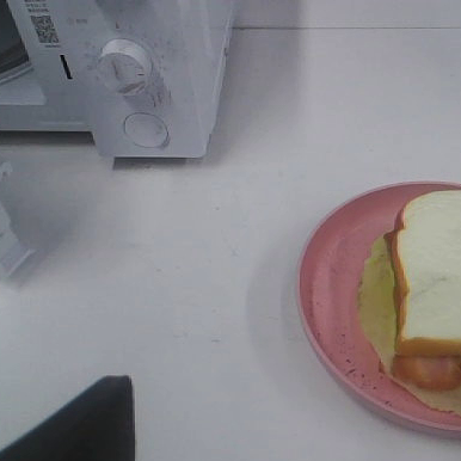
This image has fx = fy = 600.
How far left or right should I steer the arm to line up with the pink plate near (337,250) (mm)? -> right: 30 mm
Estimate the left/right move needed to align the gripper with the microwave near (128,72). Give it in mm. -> left: 122 mm
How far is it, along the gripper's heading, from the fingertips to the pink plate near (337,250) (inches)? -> 13.1 in
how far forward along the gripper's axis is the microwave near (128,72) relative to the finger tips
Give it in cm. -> 35.9 cm
